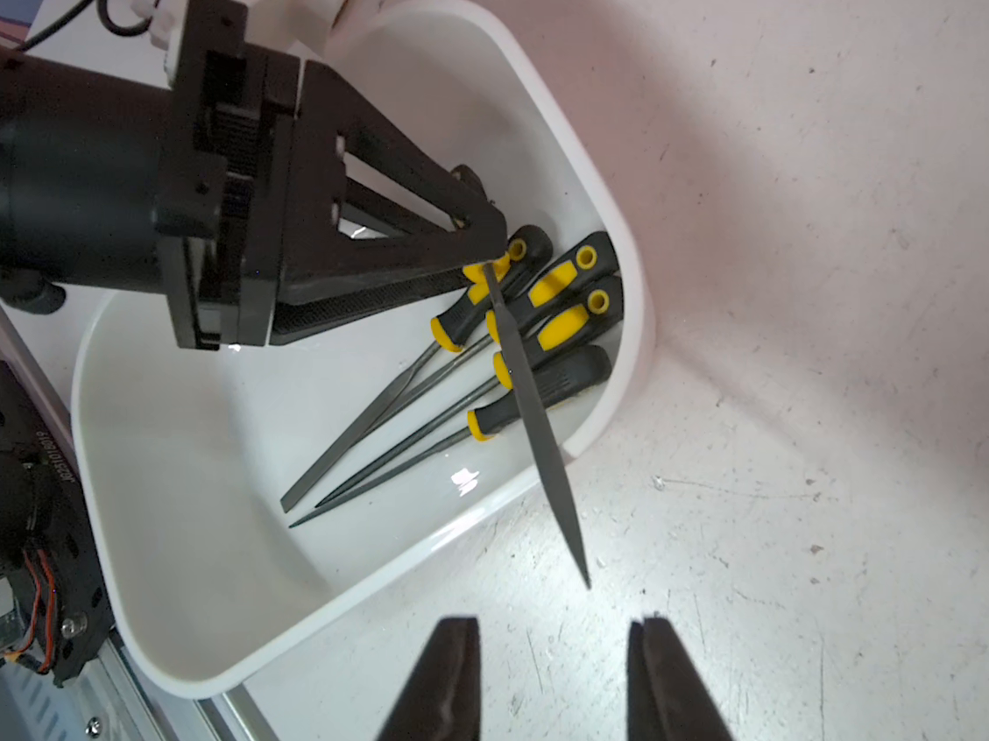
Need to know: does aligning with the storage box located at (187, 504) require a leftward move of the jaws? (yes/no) yes
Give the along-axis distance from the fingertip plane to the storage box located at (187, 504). ~13.9cm
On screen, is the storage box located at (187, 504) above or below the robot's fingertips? above
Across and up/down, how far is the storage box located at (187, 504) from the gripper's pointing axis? 17.1cm to the left, 10.1cm down
